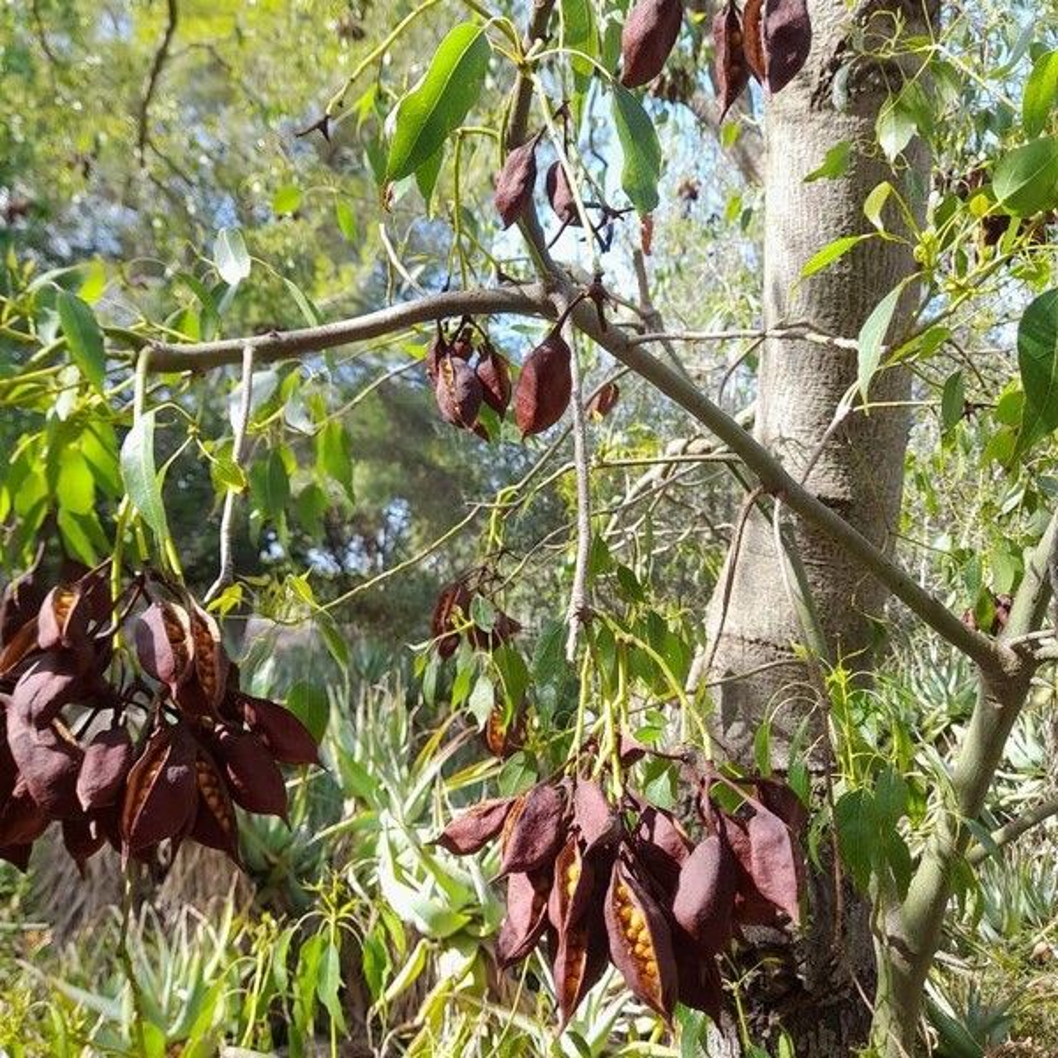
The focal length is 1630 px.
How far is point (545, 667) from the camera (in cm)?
84.8
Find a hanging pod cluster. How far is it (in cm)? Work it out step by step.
Location: (639, 884)
Edge pixels: (438, 841), (801, 884)
Span in pixels = √((801 − 438)² + (884 − 841)²) = 366 px
Actual span ≈ 14.2 cm
Distance = focal length × actual span ÷ span in pixels = 1630 × 14.2 ÷ 366 = 63.2 cm
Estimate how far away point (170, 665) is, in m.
0.63
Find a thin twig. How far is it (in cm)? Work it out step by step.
Location: (238, 462)
Edge pixels: (210, 602), (251, 346)
Span in pixels = √((251 − 210)² + (602 − 346)²) = 259 px
Actual span ≈ 10.8 cm
Distance = focal length × actual span ÷ span in pixels = 1630 × 10.8 ÷ 259 = 68.0 cm
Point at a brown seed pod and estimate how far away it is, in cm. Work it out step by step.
Location: (640, 940)
Edge pixels: (616, 863), (665, 1020)
Span in pixels = √((665 − 616)² + (1020 − 863)²) = 164 px
Actual span ≈ 6.1 cm
Distance = focal length × actual span ÷ span in pixels = 1630 × 6.1 ÷ 164 = 60.6 cm
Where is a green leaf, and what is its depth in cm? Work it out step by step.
Location: (438, 99)
Edge pixels: (390, 180), (480, 27)
Span in pixels = √((480 − 390)² + (180 − 27)²) = 178 px
Actual span ≈ 7.2 cm
Distance = focal length × actual span ÷ span in pixels = 1630 × 7.2 ÷ 178 = 65.9 cm
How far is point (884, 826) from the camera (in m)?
0.81
